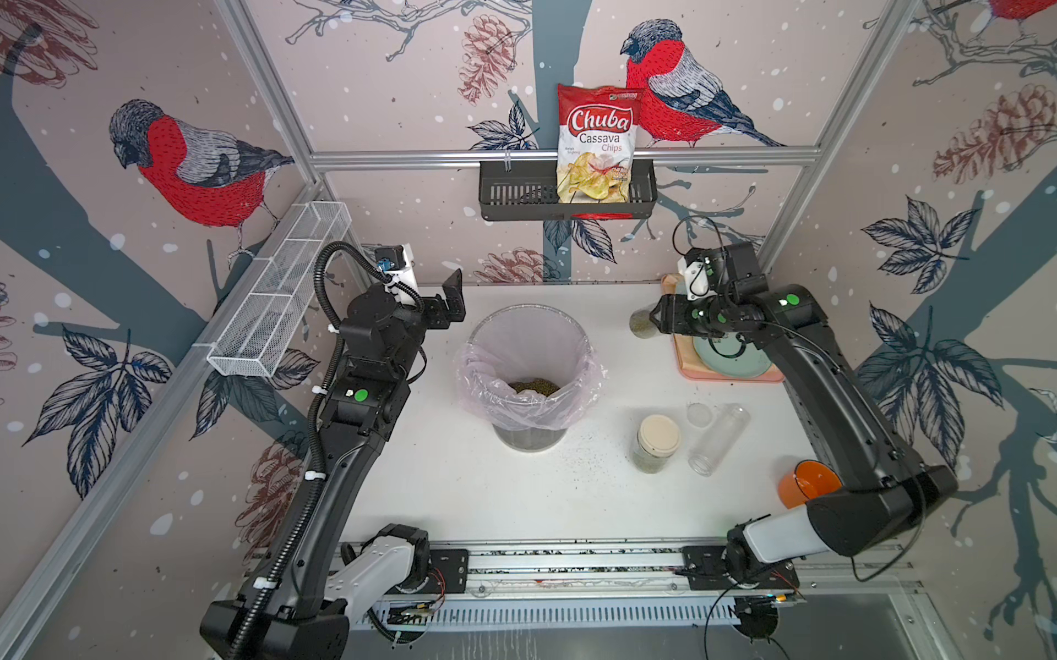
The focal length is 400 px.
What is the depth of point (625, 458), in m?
0.890
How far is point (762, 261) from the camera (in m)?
1.208
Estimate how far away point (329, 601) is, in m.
0.458
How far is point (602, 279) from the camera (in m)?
1.278
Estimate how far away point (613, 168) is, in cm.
88.1
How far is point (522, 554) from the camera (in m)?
0.773
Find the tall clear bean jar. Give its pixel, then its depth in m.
(701, 462), 0.850 m
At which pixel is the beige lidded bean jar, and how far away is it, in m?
(659, 436), 0.771 m
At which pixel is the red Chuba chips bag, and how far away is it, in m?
(593, 164), 0.890 m
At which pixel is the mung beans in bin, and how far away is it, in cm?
(540, 385), 99.7 cm
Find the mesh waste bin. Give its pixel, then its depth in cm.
(534, 439), 85.0 cm
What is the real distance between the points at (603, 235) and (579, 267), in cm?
12.8
